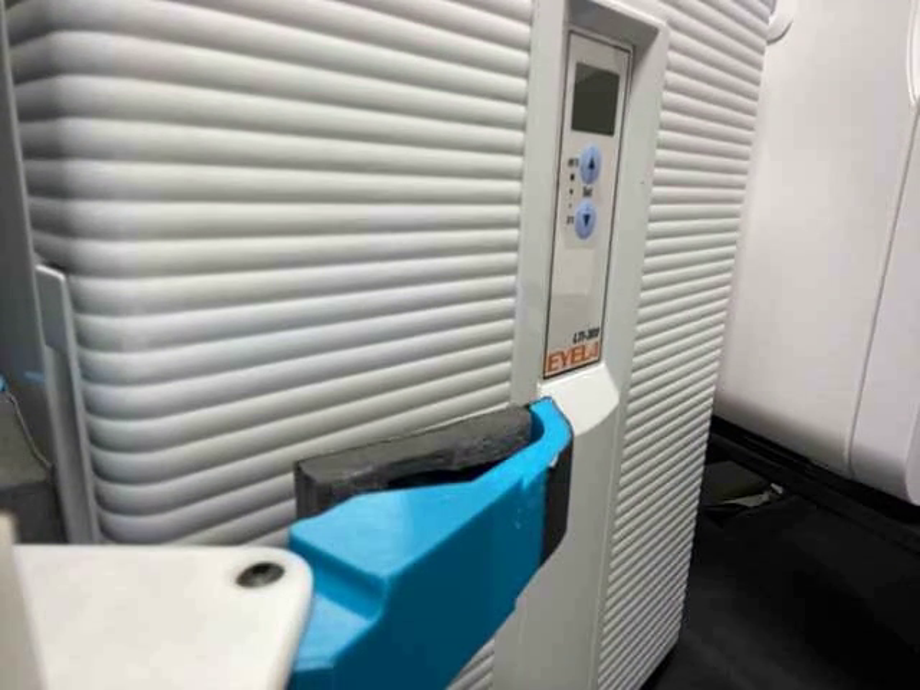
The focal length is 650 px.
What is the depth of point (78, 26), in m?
0.121
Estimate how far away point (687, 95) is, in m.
0.264
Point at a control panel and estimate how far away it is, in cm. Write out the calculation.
Location: (588, 216)
Edge pixels: (571, 368), (600, 41)
Apparent span = √((600 - 571)² + (368 - 41)²) = 328 px
True span ≈ 11.4 cm
Distance from the camera = focal length × true span / apparent span = 650 × 11.4 / 328 = 22.6 cm
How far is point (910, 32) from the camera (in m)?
0.302
